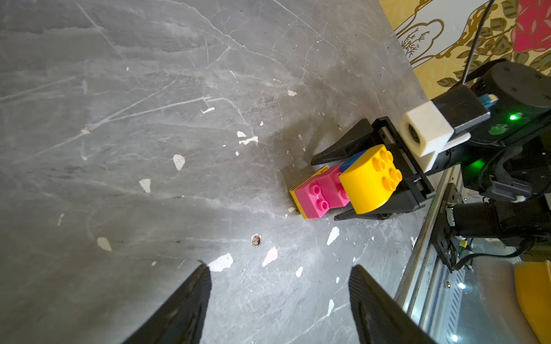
How far from the camera would you say point [494, 45] is? (in inches) Number only.
Answer:
18.5
Point [494, 45] from point [457, 251], distance? (in inches) Number only.
Answer:
19.0
How far are point [294, 271] and point [182, 229] from each other? (in inches) Number only.
Answer:
4.5
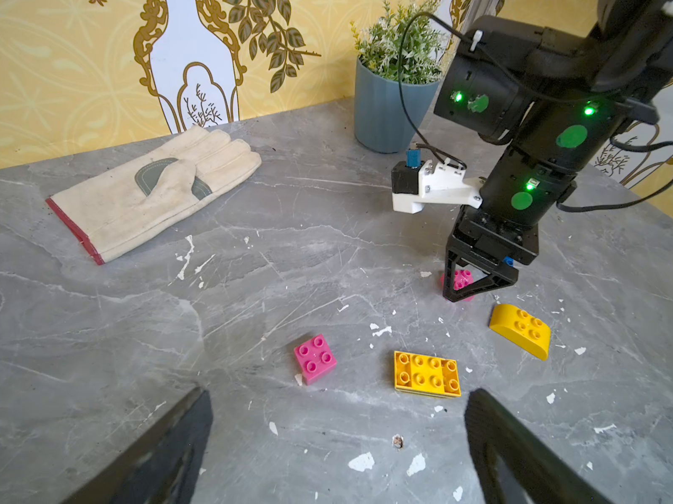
How far from the camera would you say point [380, 106] is? (in inches) Number only.
Answer:
16.9
Point [259, 49] from point [380, 106], distance? (in inches) Number only.
Answer:
9.2
How far are point [412, 249] and point [495, 309] from each other? (in inches) Number only.
Answer:
4.7
